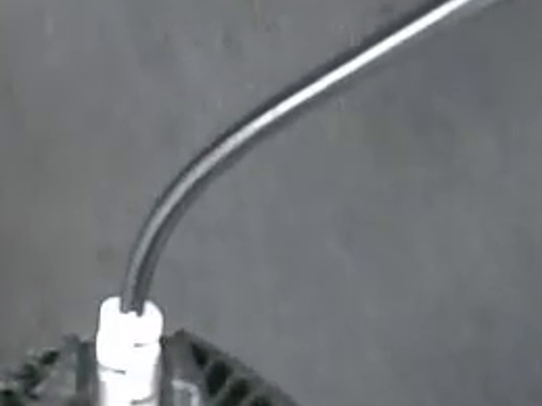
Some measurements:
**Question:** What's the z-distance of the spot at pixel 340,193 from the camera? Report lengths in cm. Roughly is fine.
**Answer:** 21 cm

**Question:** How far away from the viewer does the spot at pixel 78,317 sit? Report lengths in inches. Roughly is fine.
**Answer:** 9 in

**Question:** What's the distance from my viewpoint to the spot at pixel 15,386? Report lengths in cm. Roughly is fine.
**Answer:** 12 cm

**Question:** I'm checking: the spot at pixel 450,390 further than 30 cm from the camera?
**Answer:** no

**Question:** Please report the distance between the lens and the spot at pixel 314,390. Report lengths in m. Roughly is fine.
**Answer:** 0.23 m

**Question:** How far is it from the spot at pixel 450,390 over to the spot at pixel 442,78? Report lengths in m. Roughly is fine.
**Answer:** 0.07 m

